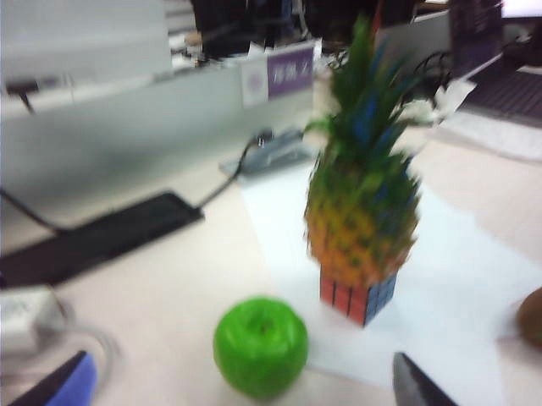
Operator: Which item is closer to the fingertips of the robot's gripper, the white power strip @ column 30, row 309 or the apple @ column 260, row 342? Format: JSON
Robot: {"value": "apple"}
Operator: Looking at the picture, is the pineapple down or up from the apple? Just say which. Format: JSON
Robot: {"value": "up"}
Operator: In the photo, is the pineapple further right or further left than the apple? Format: JSON
Robot: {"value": "right"}
Operator: Would the gripper's fingertips pass the pineapple on a forward move of 8 cm? Format: JSON
Robot: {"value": false}
